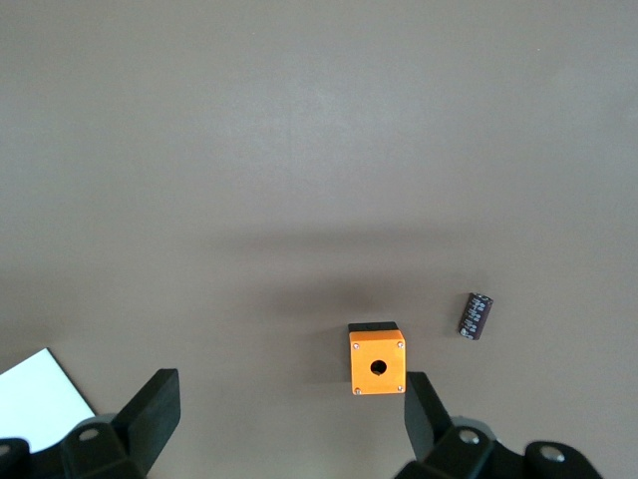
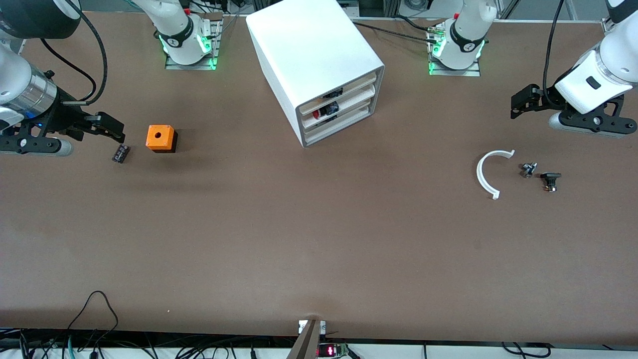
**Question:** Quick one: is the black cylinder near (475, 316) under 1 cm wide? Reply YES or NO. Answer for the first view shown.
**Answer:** NO.

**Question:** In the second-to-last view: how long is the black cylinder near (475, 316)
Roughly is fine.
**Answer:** 7 cm.

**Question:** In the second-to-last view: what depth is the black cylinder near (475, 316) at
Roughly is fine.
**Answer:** 55 cm.

